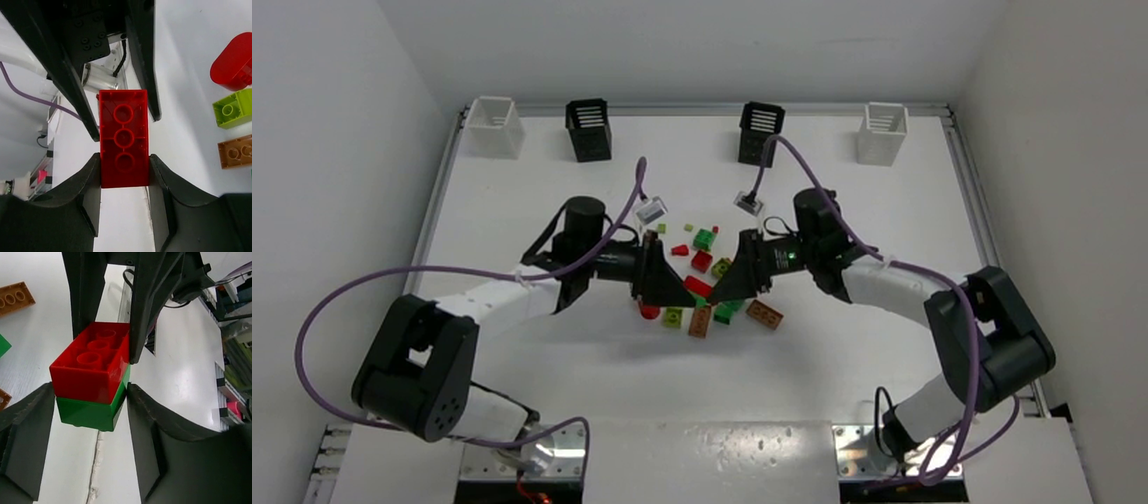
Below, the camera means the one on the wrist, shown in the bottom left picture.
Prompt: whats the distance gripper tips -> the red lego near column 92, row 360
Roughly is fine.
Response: 1 in

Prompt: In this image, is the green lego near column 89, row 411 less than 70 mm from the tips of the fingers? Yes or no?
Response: Yes

